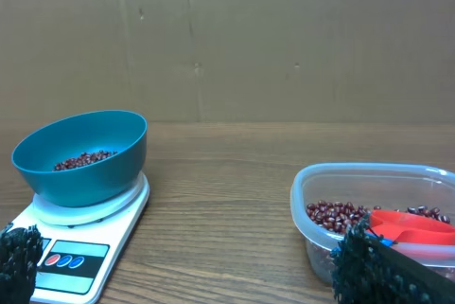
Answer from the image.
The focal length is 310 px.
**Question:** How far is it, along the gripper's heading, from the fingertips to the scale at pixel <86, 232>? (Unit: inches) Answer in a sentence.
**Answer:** The gripper's remaining advance to be level with the scale at pixel <86, 232> is 7.6 in.

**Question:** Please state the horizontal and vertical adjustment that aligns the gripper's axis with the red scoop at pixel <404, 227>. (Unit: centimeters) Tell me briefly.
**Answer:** Shift 17.2 cm to the right and 10.2 cm down.

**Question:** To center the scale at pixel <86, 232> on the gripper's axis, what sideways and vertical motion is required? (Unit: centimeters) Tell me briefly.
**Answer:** Shift 12.0 cm to the left and 17.4 cm down.

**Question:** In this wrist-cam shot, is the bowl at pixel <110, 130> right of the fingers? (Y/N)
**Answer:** N.

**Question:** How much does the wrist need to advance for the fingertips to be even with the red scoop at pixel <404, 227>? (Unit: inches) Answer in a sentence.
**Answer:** For the fingertips to be even with the red scoop at pixel <404, 227>, the arm must advance 4.8 in.

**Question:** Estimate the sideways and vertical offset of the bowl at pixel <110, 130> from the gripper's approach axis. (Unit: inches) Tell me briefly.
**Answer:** Go 5.0 in to the left and 4.7 in down.

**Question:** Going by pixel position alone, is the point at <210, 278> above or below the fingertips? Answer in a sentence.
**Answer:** In the photo, the point at <210, 278> is below the fingertips.

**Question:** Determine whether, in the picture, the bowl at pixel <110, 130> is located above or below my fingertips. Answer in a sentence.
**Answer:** In the picture, the bowl at pixel <110, 130> is above the fingertips.

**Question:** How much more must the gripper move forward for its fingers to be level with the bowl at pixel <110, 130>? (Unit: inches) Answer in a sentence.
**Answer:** Depth-wise, along the approach, the bowl at pixel <110, 130> lies in front of the fingers by 13.8 in.

